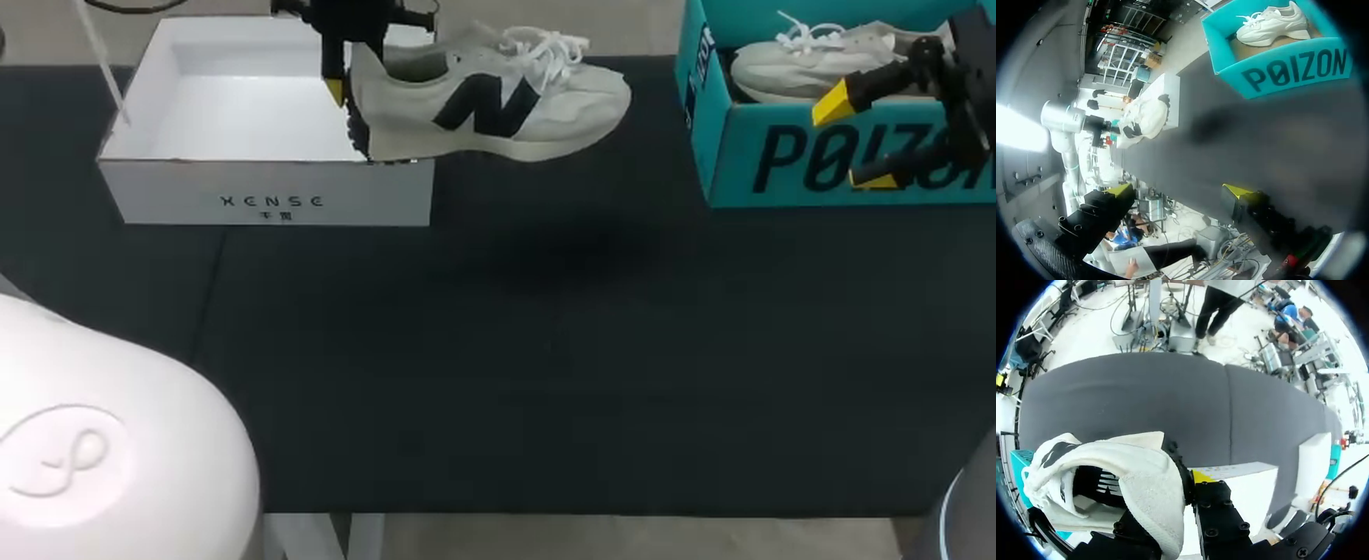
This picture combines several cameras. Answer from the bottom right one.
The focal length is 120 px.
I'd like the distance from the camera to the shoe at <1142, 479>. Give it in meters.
Approx. 0.062 meters.
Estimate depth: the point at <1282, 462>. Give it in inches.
Approx. 15.6 inches.
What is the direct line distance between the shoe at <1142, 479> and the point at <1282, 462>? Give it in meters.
Approx. 0.592 meters.
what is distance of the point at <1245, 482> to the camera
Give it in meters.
Approx. 0.260 meters.
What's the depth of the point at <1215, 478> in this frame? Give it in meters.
Approx. 0.253 meters.
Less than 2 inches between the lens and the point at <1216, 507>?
No.
